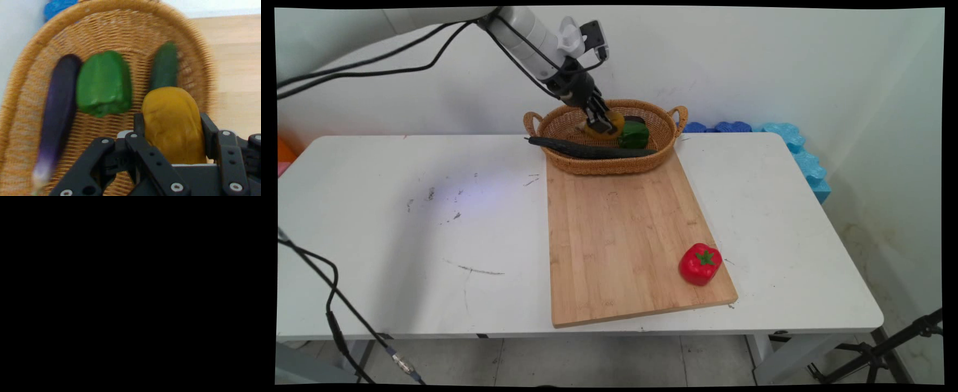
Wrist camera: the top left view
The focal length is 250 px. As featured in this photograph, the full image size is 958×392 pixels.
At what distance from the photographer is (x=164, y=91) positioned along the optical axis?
190 mm

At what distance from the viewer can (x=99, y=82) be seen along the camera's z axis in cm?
30.1

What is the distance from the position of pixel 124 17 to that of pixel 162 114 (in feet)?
0.686

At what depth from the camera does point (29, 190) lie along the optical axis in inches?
12.94

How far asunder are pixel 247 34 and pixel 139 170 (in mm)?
321

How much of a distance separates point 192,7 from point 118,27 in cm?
13.3

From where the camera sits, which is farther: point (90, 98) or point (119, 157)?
point (90, 98)

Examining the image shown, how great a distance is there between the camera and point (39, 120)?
1.125 feet

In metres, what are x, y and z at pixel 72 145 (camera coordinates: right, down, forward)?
(-0.081, 0.067, 0.347)

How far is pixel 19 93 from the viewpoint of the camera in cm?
32.7

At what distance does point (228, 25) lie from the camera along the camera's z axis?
0.374 metres

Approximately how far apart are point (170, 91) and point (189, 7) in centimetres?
25.5

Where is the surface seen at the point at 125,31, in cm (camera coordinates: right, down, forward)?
(-0.7, -9.2, 34.5)

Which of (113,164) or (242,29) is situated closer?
(113,164)

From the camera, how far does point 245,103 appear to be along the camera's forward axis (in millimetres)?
339

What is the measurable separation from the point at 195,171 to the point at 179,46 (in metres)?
0.236

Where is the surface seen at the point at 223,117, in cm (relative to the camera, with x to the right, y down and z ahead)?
(12.6, 2.7, 33.8)

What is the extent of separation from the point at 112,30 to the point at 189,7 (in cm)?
13.8

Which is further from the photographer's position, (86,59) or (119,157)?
(86,59)

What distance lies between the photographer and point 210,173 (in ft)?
0.370

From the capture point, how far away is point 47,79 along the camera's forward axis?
0.348 meters
